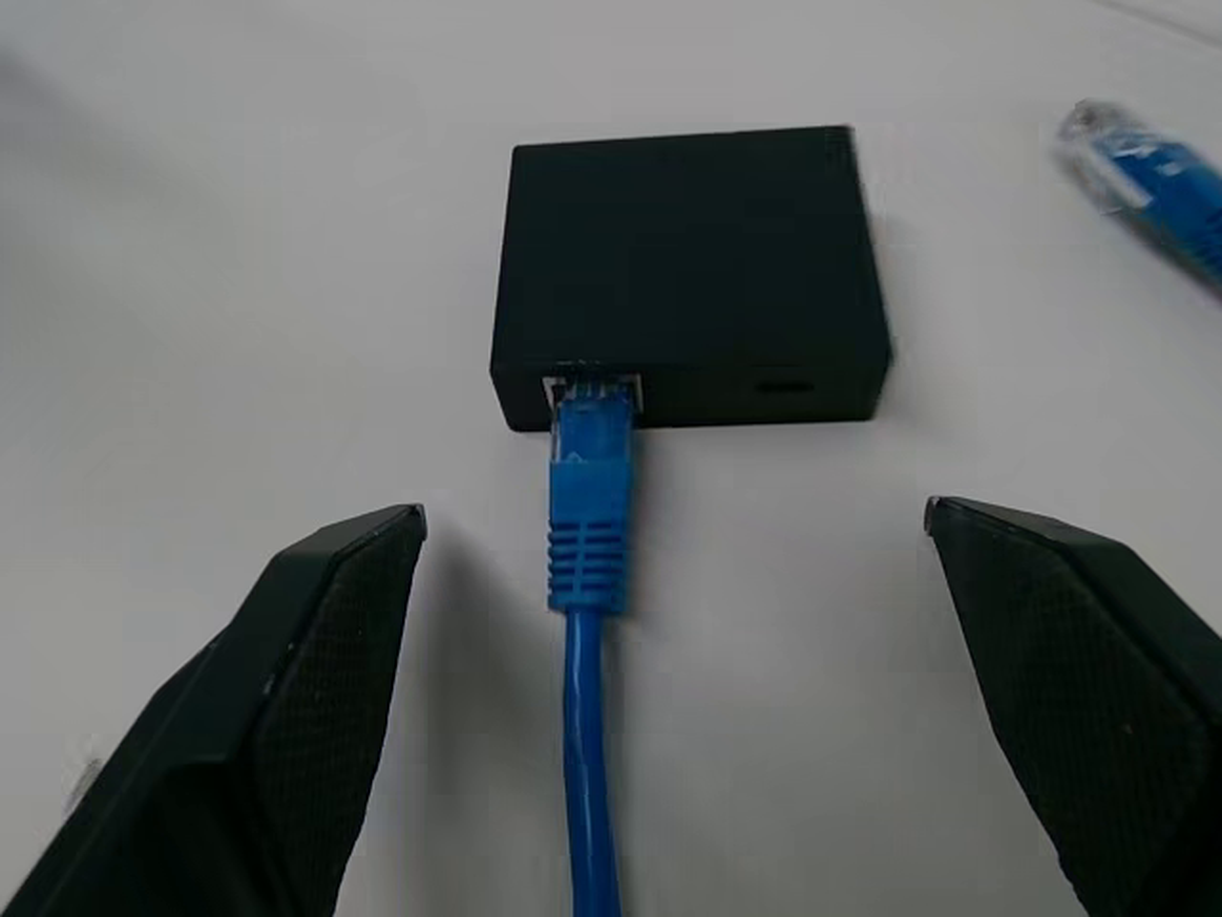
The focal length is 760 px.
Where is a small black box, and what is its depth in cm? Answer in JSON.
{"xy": [697, 266], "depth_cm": 11.2}
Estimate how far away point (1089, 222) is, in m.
0.134
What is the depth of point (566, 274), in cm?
11.4
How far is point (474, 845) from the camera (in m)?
0.094
